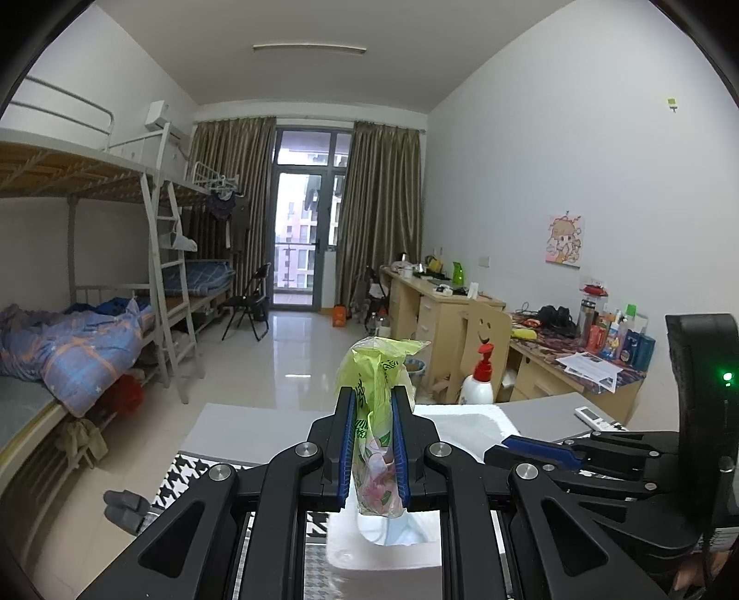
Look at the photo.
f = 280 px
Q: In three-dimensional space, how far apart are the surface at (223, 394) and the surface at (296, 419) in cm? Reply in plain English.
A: The vector from the surface at (223, 394) to the surface at (296, 419) has a length of 156.7 centimetres.
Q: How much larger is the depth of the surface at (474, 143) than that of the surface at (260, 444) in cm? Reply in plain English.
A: Measured from the camera, the surface at (474, 143) sits behind the surface at (260, 444) by 187.6 centimetres.
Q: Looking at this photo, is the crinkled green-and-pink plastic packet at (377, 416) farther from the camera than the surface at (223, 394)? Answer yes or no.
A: No
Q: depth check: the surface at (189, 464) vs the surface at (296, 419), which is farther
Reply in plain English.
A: Of the pair the surface at (189, 464) and the surface at (296, 419), the one farther out is the surface at (296, 419).
